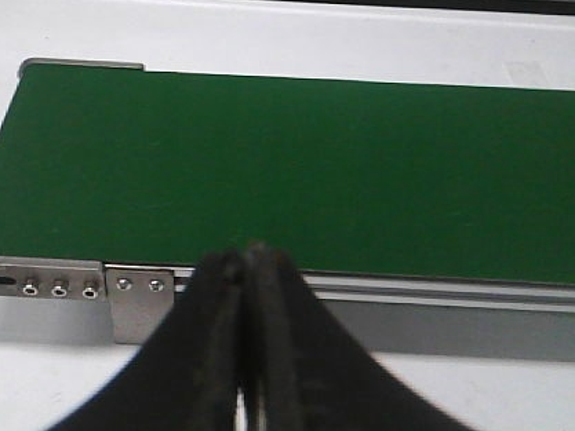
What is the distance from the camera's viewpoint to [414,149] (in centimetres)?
39.9

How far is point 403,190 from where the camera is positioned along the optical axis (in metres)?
0.377

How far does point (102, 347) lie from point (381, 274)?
0.157 metres

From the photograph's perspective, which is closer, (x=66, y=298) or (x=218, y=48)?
(x=66, y=298)

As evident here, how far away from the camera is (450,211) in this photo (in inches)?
14.58

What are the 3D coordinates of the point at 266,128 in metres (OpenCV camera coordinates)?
(-0.012, -0.051, 0.398)

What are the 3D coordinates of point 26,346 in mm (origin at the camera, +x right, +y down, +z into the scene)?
(-142, 71, 370)

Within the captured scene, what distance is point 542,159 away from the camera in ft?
1.323

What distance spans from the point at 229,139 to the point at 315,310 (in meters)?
0.300

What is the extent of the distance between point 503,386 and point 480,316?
4.3cm

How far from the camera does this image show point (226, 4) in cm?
59.5

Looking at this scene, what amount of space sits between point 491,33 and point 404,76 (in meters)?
0.108

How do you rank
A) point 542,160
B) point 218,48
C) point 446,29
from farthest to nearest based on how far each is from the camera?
point 446,29, point 218,48, point 542,160

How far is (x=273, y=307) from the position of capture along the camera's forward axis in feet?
0.320

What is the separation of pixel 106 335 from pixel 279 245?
4.53 inches

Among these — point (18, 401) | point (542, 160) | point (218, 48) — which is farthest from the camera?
point (218, 48)

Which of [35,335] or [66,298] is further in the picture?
[35,335]

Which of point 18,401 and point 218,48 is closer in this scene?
point 18,401

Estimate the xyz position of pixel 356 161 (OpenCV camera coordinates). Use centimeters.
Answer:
(3.9, -3.1, 38.8)

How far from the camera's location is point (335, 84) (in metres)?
0.430

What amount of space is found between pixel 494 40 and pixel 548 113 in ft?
0.619

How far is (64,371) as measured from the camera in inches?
14.34

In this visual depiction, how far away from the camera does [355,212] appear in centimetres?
36.3
